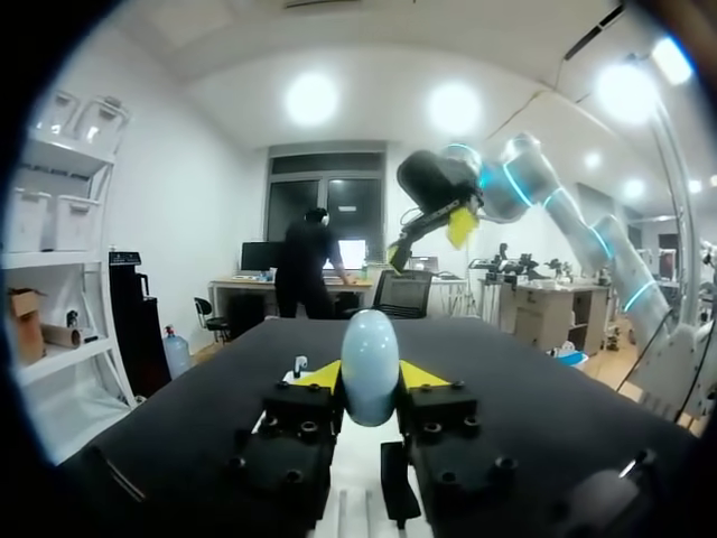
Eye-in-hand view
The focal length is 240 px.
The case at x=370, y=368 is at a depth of 9 cm.
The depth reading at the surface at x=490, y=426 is 19 cm.
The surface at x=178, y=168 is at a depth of 143 cm.
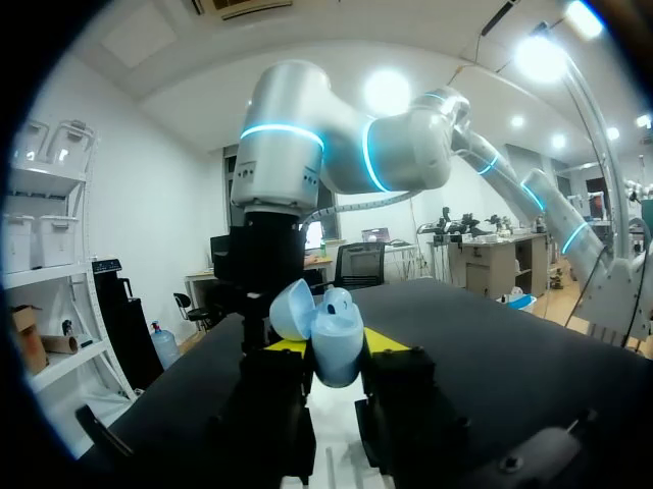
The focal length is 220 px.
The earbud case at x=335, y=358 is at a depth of 9 cm.
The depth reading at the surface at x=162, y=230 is 168 cm.
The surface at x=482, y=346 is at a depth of 24 cm.
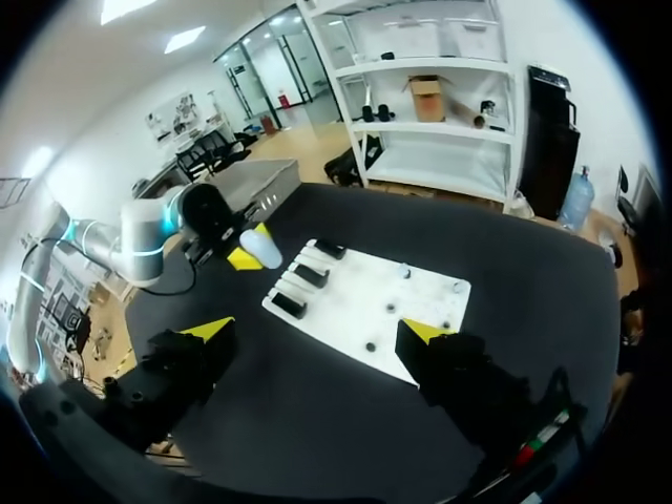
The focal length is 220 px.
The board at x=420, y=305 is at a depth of 28 cm.
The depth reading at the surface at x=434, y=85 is 88 cm.
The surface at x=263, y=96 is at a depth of 362 cm.
